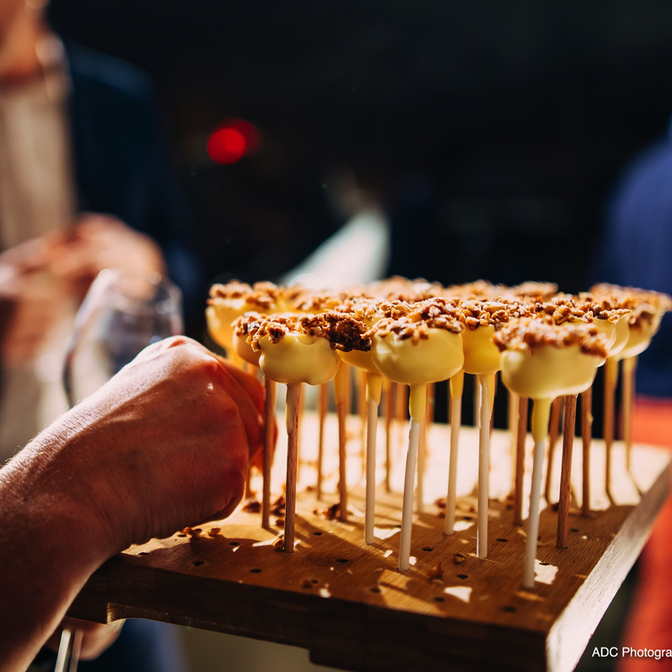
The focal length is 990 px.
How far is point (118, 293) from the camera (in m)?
0.636
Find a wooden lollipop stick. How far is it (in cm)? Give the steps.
Location: (537, 486)
Endpoints: (528, 587), (542, 399)
Span in pixels = sqrt((542 - 528)**2 + (587 - 399)**2) = 189 px
True span ~ 8.2 cm
Depth = focal length * true span / span in pixels = 990 * 8.2 / 189 = 43.0 cm
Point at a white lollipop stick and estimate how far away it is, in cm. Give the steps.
Location: (411, 473)
Endpoints: (402, 570), (418, 385)
Span in pixels = sqrt((418 - 402)**2 + (570 - 385)**2) = 186 px
True span ~ 8.5 cm
Depth = focal length * true span / span in pixels = 990 * 8.5 / 186 = 45.2 cm
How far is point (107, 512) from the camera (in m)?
0.441
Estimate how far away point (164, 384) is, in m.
0.474
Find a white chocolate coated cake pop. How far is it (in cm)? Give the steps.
Location: (546, 380)
Endpoints: (524, 584), (551, 323)
Span in pixels = sqrt((551 - 524)**2 + (584 - 323)**2) = 262 px
True span ~ 11.1 cm
Depth = focal length * true span / span in pixels = 990 * 11.1 / 262 = 41.9 cm
